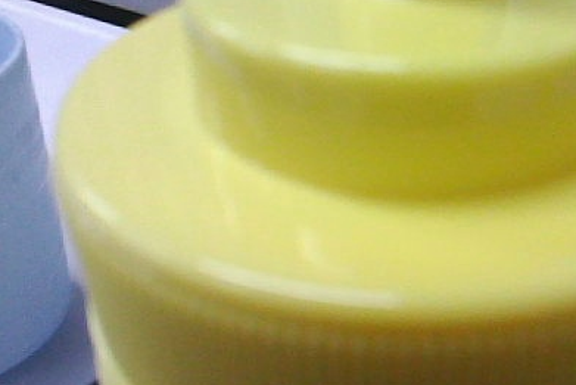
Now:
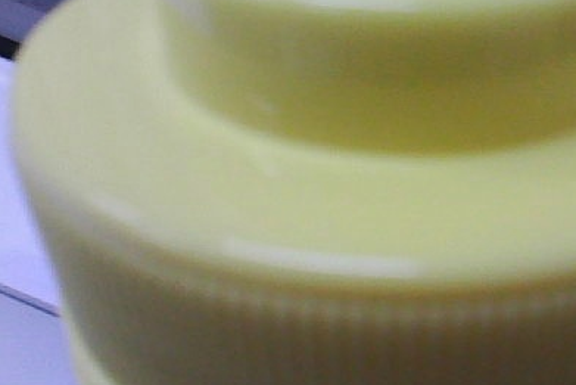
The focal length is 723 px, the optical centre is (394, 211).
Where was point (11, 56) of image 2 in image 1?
hidden
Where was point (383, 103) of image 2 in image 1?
moved
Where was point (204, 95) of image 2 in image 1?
moved
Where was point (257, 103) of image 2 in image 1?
moved
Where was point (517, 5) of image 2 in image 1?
moved
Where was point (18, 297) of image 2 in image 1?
hidden
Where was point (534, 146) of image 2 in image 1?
moved
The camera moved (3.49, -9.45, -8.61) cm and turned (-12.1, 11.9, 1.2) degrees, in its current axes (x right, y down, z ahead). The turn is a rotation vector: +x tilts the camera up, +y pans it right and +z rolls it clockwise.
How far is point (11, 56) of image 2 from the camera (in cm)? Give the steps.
Match in image 1: hidden, so can't triangulate
Estimated depth ≈ 48.9 cm
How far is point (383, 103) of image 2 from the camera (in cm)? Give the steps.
Match in image 1: it moved, so can't triangulate
Estimated depth ≈ 6.4 cm
